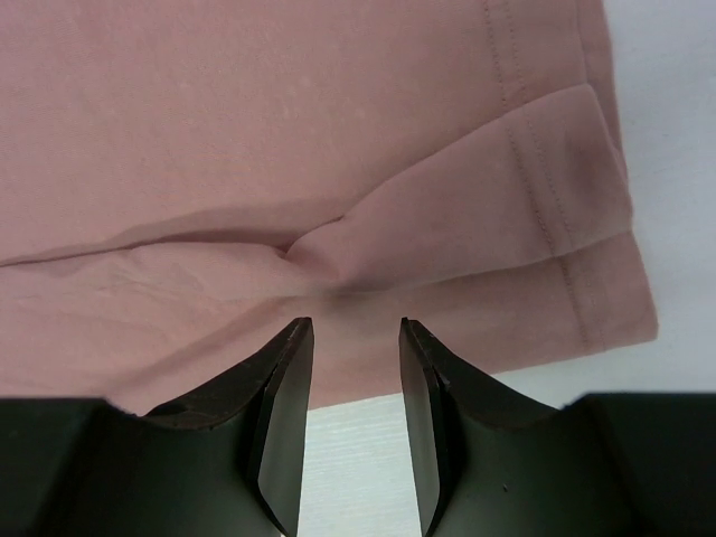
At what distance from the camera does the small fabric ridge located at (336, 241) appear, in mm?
169 millimeters.
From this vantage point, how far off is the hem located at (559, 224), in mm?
155 millimeters.
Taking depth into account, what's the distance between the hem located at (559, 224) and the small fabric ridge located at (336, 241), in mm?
81 millimeters.
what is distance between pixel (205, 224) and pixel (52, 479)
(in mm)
157 millimeters.
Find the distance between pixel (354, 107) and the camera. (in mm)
156 millimeters.
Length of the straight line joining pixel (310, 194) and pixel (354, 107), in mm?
36 millimeters.
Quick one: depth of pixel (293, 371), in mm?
107 millimeters.
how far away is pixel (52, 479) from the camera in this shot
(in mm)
31 millimeters.
